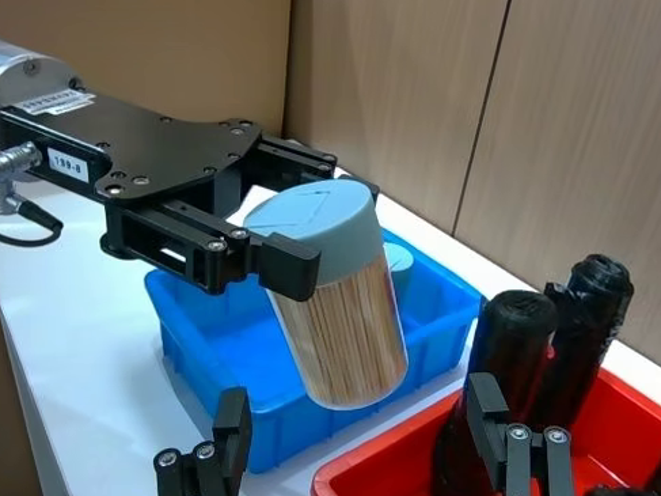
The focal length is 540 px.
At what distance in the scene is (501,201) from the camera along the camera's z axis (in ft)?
2.074

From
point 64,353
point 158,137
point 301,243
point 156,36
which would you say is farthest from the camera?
point 156,36

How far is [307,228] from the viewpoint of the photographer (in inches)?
7.32

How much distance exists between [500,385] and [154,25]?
2.204 ft

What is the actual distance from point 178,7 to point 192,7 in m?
0.020

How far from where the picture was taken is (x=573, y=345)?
0.357 meters

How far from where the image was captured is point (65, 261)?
56.1cm

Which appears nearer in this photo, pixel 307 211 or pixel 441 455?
pixel 307 211

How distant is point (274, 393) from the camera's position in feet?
1.446

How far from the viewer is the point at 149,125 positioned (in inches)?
8.78

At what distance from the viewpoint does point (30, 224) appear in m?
0.611

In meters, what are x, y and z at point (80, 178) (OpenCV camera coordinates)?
(-0.099, -0.028, 0.213)

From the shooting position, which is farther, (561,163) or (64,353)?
(561,163)

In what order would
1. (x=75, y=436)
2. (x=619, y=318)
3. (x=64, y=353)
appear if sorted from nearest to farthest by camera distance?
(x=619, y=318), (x=75, y=436), (x=64, y=353)

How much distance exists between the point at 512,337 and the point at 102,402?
1.007 feet

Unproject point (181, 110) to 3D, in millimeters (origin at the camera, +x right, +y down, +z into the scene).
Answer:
(-228, -211, 818)

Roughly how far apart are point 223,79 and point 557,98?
0.509 meters

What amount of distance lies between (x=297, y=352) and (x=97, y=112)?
0.132 meters

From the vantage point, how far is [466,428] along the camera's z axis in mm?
323

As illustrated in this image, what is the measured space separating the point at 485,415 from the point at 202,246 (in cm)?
9.7

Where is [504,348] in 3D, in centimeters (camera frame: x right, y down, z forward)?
(9.4, 5.4, 28.7)

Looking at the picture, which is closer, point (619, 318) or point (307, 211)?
point (307, 211)

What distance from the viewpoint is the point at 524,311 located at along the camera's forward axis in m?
0.286
